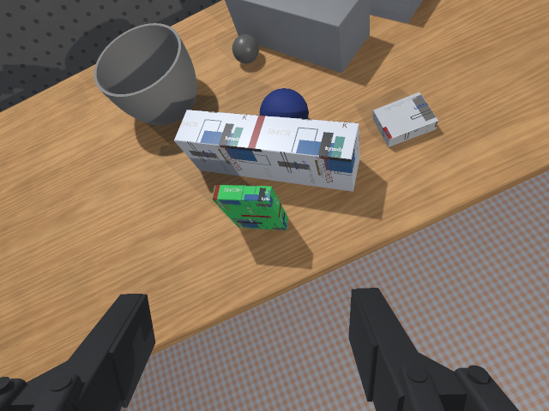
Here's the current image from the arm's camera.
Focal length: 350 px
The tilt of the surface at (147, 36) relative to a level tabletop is 89 degrees.
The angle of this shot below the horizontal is 63 degrees.
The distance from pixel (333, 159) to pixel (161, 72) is 375 mm.
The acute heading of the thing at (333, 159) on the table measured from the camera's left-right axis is 15 degrees.
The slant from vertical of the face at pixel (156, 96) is 2 degrees.
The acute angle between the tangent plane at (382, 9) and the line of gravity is 0 degrees.
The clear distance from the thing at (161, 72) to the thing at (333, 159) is 57 mm.
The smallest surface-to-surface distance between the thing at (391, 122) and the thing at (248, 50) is 215 mm.
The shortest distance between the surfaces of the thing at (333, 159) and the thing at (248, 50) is 144 mm.
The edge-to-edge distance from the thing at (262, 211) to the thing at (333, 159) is 49 mm.
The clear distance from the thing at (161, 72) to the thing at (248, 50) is 67 mm.
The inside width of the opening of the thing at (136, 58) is 129 mm.
